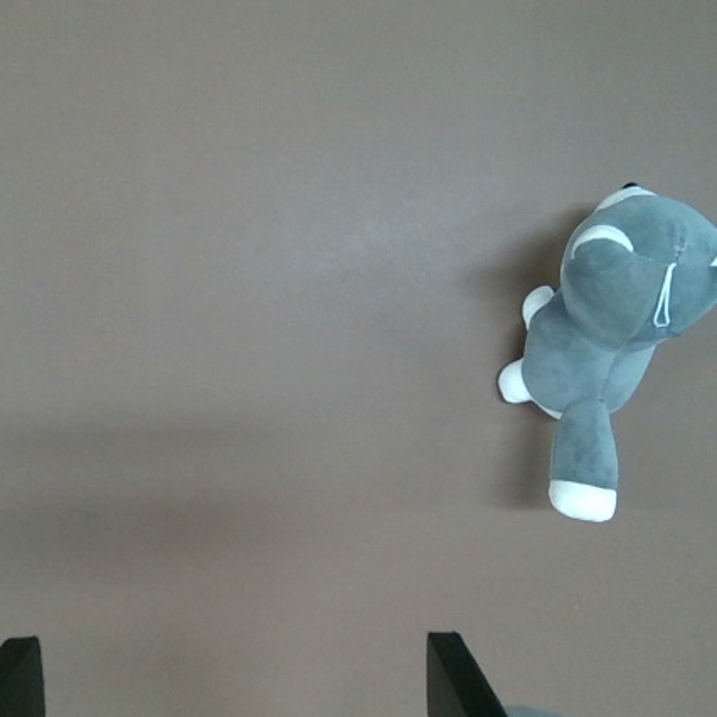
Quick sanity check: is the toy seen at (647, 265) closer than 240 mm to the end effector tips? No.
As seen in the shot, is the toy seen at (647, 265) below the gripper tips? No.
